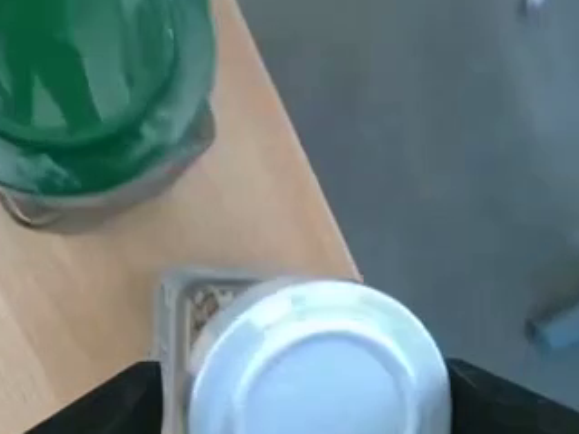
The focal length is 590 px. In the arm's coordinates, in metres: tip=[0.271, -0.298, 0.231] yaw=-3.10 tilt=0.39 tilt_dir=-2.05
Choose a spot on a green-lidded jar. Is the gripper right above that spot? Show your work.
Green-lidded jar: pixel (47, 71)
Going straight down, the gripper lands at: (303, 390)
Error right in the image: about -0.043 m
Error up in the image: about 0.049 m
Image right, in the arm's axes = (cos(yaw), sin(yaw)) = (cos(-3.10), sin(-3.10)) = (-0.999, -0.042)
Image up, in the arm's axes = (-sin(yaw), cos(yaw)) = (0.042, -0.999)
Move = error right * image right + error up * image up = -0.043 * (-0.999, -0.042) + 0.049 * (0.042, -0.999) = (0.045, -0.047) m
Goal = tip + move = (0.271, -0.298) + (0.045, -0.047) = (0.316, -0.345) m
Length of the move = sqrt(0.045^2 + (-0.047)^2) = 0.065 m
Lined up (within 0.02 m)? 0.065 >= 0.02, so no
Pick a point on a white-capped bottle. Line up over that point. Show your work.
White-capped bottle: pixel (315, 415)
Going straight down, the gripper lands at: (303, 390)
Error right in the image: about -0.002 m
Error up in the image: about -0.002 m
Image right, in the arm's axes = (cos(yaw), sin(yaw)) = (cos(-3.10), sin(-3.10)) = (-0.999, -0.042)
Image up, in the arm's axes = (-sin(yaw), cos(yaw)) = (0.042, -0.999)
Move = error right * image right + error up * image up = -0.002 * (-0.999, -0.042) + (-0.002) * (0.042, -0.999) = (0.002, 0.002) m
Goal = tip + move = (0.271, -0.298) + (0.002, 0.002) = (0.273, -0.296) m
Length of the move = sqrt(0.002^2 + 0.002^2) = 0.003 m
Lined up before the move (within 0.02 m)? 0.003 < 0.02, so yes
